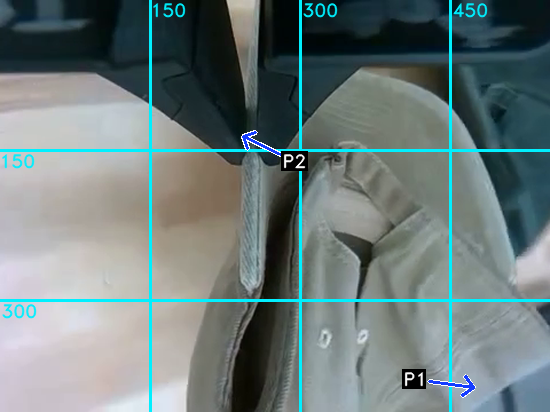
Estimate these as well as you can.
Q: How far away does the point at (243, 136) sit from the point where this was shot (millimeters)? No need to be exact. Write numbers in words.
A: ninety-one millimetres
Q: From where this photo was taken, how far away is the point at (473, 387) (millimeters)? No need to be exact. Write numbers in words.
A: one hundred ninety-seven millimetres
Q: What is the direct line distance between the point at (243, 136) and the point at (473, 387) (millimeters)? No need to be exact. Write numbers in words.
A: one hundred ninety-three millimetres
